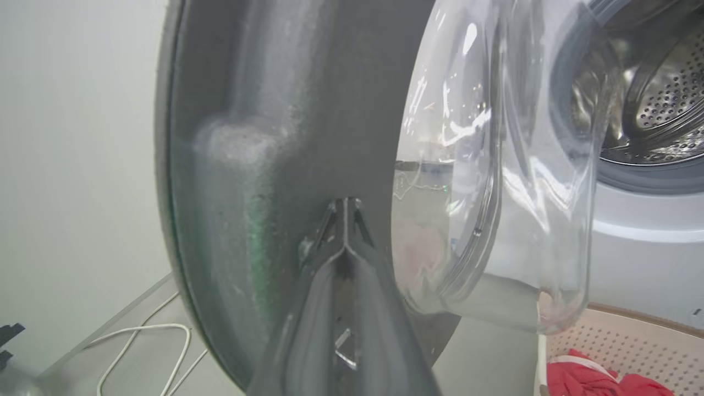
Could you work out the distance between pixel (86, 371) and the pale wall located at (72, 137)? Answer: 0.639 m.
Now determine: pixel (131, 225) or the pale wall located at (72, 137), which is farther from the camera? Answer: Pixel (131, 225).
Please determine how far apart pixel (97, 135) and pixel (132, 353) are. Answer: 0.609 m.
